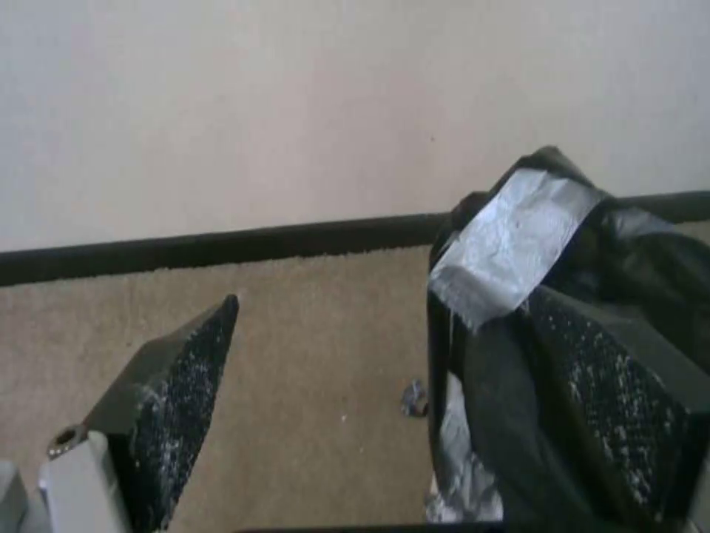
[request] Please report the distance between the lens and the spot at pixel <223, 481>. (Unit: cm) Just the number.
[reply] 46
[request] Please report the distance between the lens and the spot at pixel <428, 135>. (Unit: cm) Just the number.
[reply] 53
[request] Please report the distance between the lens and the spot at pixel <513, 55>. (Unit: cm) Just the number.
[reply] 46
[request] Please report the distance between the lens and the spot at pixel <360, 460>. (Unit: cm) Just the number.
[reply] 48
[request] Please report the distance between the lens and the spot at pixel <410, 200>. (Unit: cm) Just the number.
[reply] 61
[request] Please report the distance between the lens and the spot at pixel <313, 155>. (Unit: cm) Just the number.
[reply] 52
